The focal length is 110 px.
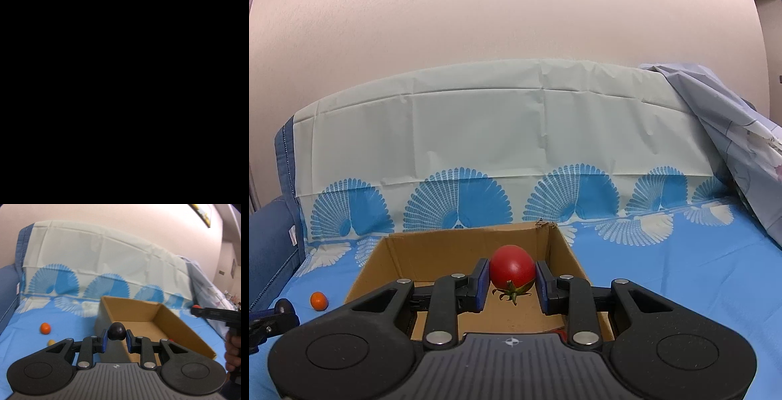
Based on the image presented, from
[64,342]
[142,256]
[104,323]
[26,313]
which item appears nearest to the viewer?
[64,342]

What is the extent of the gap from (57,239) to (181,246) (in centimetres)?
108.2

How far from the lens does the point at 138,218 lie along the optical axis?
25.59 inches

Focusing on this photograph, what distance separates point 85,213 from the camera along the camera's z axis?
0.52 metres

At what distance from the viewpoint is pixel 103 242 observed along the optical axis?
1.723ft

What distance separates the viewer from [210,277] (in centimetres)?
135.5

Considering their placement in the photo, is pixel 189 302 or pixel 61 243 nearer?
pixel 61 243

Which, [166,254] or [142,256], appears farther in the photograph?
[166,254]

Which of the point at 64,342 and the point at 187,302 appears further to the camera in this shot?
the point at 187,302

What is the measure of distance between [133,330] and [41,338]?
33.6 centimetres

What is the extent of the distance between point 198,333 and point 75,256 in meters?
0.86

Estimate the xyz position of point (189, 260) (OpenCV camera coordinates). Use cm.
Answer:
(71.6, -44.3, 87.9)

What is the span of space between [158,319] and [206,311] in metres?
0.33

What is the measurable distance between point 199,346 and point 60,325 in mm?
501

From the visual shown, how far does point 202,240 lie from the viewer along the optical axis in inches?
38.07

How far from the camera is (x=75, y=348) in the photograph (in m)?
0.08

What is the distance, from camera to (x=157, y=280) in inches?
28.73

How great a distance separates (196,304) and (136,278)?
2.696 ft

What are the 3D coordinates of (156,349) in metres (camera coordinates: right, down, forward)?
(0.035, 0.040, 0.091)

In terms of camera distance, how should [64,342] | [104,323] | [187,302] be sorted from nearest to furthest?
1. [64,342]
2. [104,323]
3. [187,302]

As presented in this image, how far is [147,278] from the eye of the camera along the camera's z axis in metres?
0.70

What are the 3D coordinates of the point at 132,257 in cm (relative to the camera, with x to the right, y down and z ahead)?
(8.9, -28.0, 61.5)

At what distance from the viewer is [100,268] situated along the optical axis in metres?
0.56
